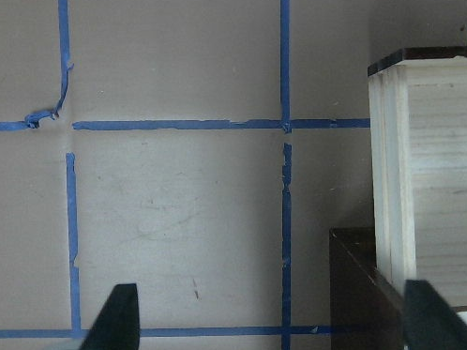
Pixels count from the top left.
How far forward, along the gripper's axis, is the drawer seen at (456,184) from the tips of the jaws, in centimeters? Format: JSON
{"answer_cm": 21.5}
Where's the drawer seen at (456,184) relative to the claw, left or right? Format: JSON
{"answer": "right"}
